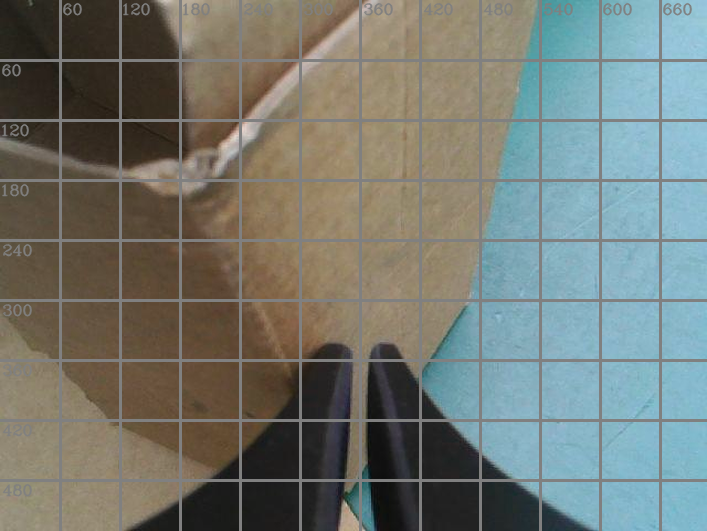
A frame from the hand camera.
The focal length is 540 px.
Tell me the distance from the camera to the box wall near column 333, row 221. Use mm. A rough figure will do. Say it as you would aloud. one hundred two millimetres
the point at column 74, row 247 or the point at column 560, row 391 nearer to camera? the point at column 74, row 247
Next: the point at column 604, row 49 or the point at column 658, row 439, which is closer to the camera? the point at column 658, row 439
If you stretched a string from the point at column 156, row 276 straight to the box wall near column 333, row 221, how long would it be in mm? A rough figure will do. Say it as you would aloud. thirty-three millimetres
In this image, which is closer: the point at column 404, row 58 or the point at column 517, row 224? the point at column 404, row 58
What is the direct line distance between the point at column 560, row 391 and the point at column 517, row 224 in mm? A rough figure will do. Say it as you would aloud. eighty-three millimetres
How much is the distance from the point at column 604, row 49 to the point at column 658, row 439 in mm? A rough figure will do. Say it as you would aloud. two hundred sixteen millimetres
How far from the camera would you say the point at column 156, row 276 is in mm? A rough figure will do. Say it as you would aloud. ninety-three millimetres
